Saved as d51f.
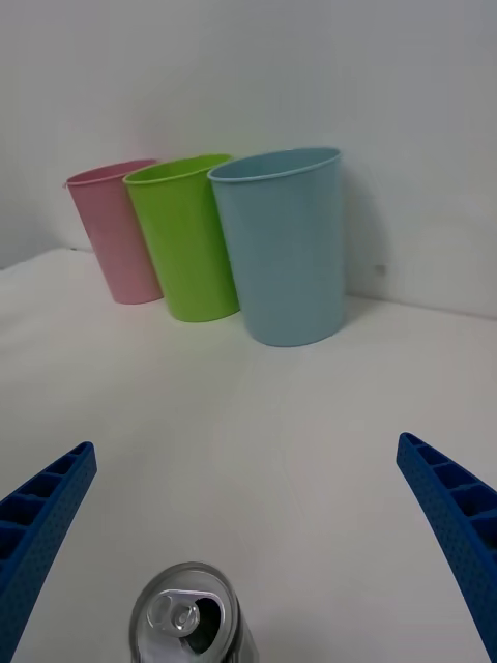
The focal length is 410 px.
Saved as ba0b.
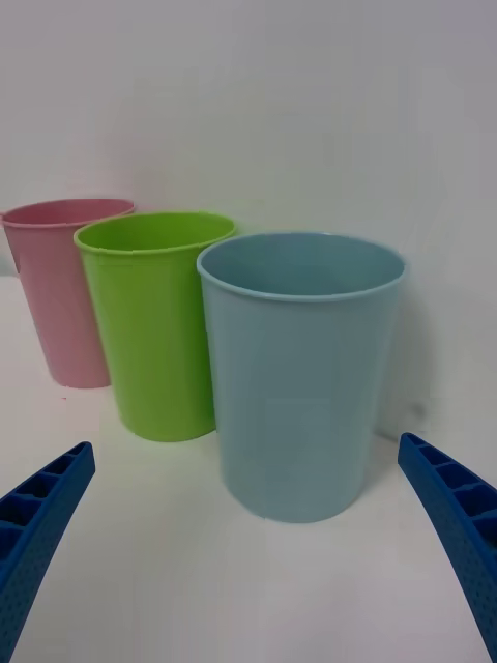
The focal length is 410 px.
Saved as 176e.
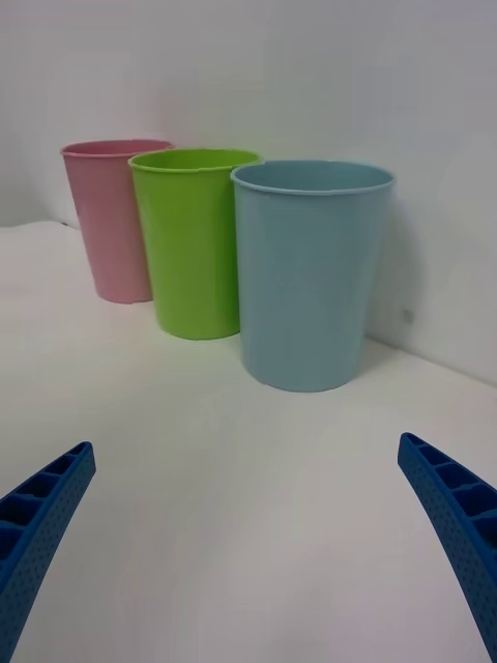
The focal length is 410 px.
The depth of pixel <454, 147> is 40.2 cm.
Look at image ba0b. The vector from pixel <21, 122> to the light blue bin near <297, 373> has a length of 68.0 cm.
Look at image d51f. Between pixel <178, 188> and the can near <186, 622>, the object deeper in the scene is pixel <178, 188>.
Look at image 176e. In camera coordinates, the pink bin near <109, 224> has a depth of 58.1 cm.
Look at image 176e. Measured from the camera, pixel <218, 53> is 52.9 cm away.
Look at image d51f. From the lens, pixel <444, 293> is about 54.7 cm away.
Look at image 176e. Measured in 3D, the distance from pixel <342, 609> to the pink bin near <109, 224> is 53.0 cm.
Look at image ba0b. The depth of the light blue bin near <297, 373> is 28.8 cm.
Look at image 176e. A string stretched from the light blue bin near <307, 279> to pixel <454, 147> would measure 20.2 cm.
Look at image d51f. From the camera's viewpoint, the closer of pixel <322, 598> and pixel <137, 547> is pixel <322, 598>.
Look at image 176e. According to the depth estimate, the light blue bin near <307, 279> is 38.8 cm from the camera.
